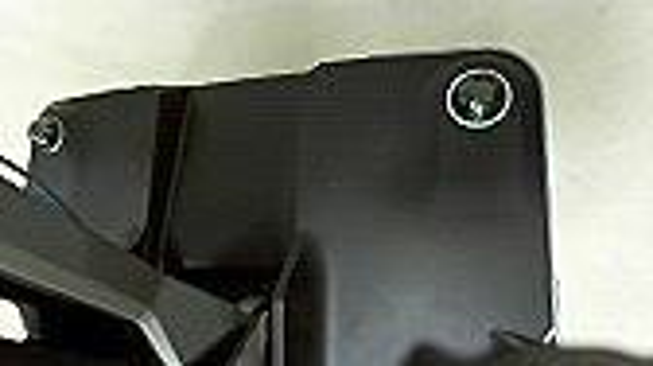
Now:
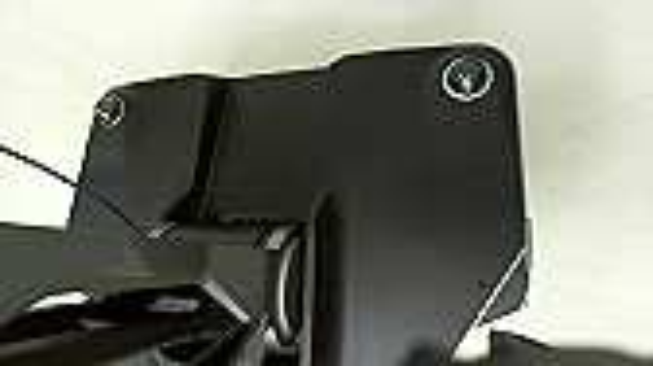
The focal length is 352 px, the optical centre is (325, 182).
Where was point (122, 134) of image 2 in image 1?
[64, 161]
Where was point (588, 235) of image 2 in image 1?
[616, 256]
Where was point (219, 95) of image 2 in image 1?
[176, 108]
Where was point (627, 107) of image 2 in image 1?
out of view
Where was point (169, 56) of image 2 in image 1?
[131, 48]
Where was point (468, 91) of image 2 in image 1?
[480, 115]
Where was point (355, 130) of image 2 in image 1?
[336, 165]
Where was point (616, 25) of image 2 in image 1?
out of view
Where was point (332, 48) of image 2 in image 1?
[315, 34]
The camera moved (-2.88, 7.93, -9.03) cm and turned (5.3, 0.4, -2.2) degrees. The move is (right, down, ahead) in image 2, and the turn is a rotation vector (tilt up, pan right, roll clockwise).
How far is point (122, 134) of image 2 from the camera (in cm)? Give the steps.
Same point in image 1: (64, 161)
Lens distortion: small
With the camera's turn undone = (64, 161) rotated by (-5.3, -0.4, 2.2) degrees = (61, 183)
Parallax in x = 61 - 122 = -61 px
Pixels from centre = 61 - 325 = -264 px
Depth = (focal length * move right - pixels from centre * move ahead) / parallax = (352 * (-2.88) - (-264) * (-9.03)) / (-61) = (-1013.76 - 2383.92) / (-61) = -3397.68 / (-61) = 55.7 cm
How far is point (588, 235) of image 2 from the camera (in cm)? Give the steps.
Same point in image 1: (616, 256)
Lens distortion: small
With the camera's turn undone = (616, 256) rotated by (-5.3, -0.4, 2.2) degrees = (616, 302)
Parallax in y = 302 - 235 = 67 px
Pixels from centre = 302 - 182 = 120 px
Depth = (focal length * move down - pixels from centre * move ahead) / parallax = (352 * 7.93 - 120 * (-9.03)) / 67 = (2791.36 - (-1083.6)) / 67 = 3874.96 / 67 = 57.8 cm
